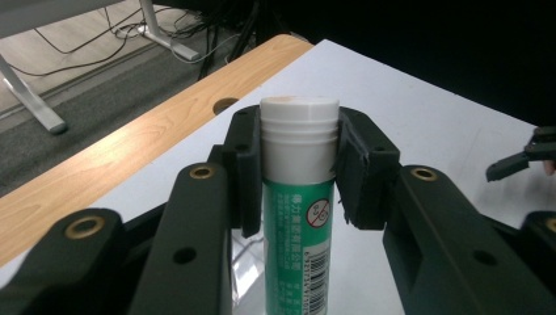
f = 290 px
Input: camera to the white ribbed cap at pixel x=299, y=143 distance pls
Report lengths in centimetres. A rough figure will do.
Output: 9 cm
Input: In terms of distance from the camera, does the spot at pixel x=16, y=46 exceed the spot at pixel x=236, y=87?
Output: yes
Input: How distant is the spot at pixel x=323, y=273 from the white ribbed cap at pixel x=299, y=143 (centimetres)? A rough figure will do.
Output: 4 cm
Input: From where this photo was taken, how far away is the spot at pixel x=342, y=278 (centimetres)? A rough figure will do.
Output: 26 cm
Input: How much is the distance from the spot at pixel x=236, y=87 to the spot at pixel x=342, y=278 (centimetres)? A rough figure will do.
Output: 33 cm
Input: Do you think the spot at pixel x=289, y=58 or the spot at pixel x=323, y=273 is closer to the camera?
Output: the spot at pixel x=323, y=273
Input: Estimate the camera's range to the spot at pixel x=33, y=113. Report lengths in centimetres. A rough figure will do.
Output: 120 cm
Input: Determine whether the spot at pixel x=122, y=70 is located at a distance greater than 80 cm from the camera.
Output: yes
